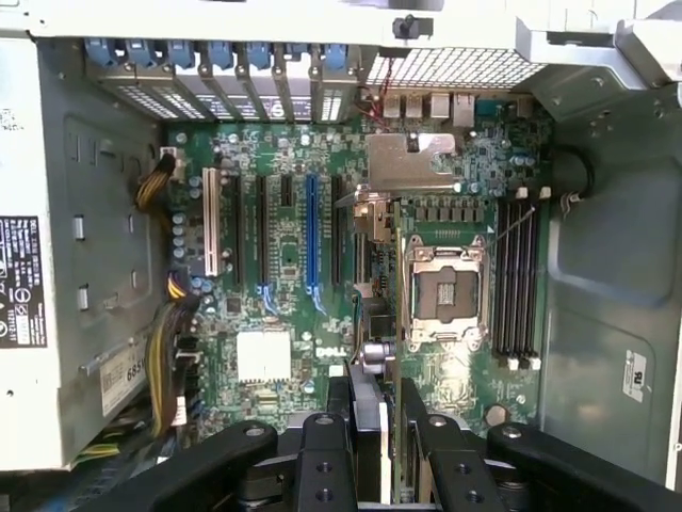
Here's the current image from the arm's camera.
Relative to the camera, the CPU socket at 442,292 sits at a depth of 0.36 meters.
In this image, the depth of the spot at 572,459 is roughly 0.09 meters.
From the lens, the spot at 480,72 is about 0.27 meters away.
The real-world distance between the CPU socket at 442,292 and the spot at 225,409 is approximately 0.21 meters.
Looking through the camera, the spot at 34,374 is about 0.21 meters away.
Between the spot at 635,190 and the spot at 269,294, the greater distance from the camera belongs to the spot at 269,294.
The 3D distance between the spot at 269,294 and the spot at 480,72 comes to 0.23 meters.
